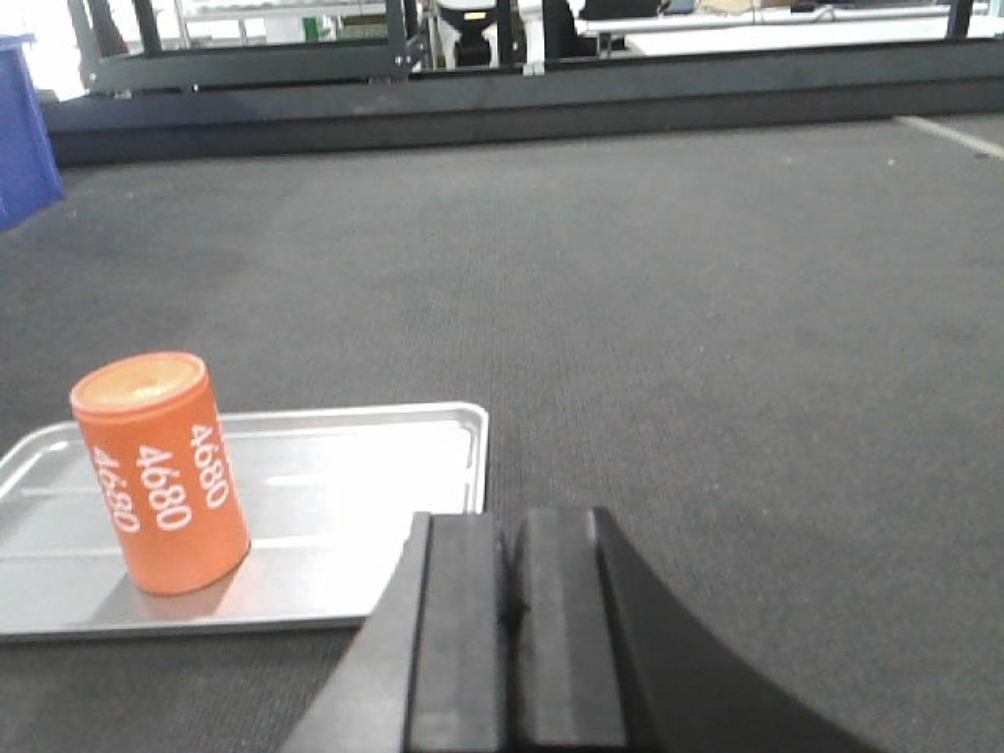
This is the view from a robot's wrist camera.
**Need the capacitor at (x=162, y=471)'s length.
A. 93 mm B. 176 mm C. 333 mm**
A

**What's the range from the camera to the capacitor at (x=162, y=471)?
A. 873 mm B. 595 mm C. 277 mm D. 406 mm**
C

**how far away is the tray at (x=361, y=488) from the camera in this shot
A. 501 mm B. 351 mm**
B

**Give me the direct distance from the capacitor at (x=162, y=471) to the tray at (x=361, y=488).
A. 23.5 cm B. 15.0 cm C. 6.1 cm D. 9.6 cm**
D

